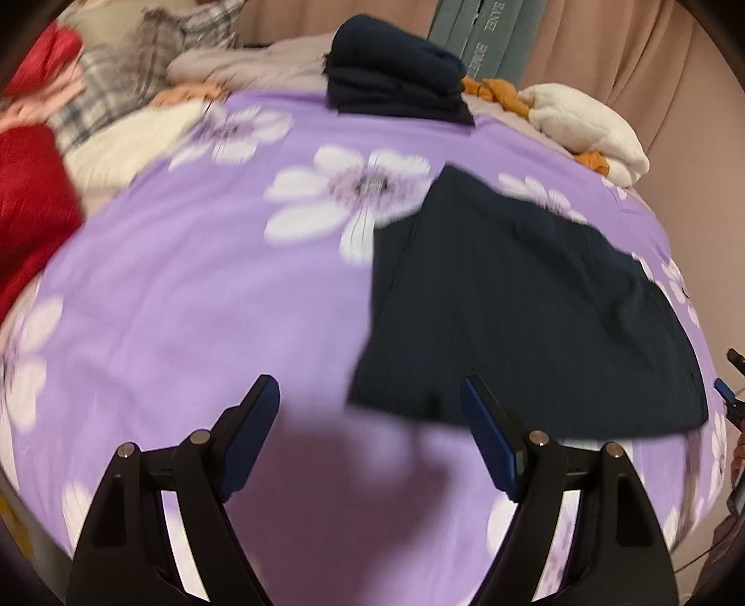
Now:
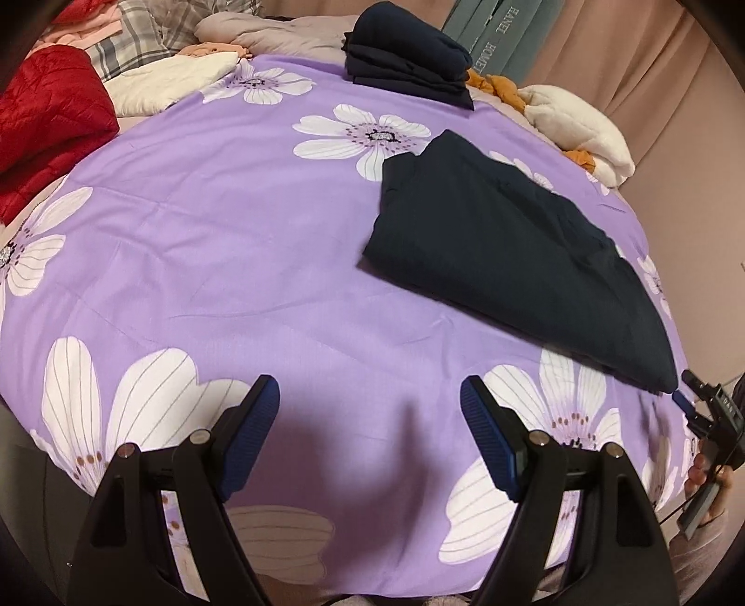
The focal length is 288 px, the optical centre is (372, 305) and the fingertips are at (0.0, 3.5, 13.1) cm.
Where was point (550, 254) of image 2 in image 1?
[579, 321]
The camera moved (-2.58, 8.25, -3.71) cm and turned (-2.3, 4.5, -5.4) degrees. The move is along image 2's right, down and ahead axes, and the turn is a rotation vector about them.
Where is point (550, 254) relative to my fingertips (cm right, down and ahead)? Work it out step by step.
Same point in image 1: (579, 321)
Lens distortion: too large to triangulate
Estimated depth ≈ 28.0 cm
Right of the camera ≈ 20.3 cm
Down from the camera ≈ -5.9 cm
From the fingertips = (right, down, depth) − fingertips = (20.3, -5.9, 28.0) − (0.0, 3.5, 13.1) = (20.3, -9.4, 14.9) cm
Between the fingers? no
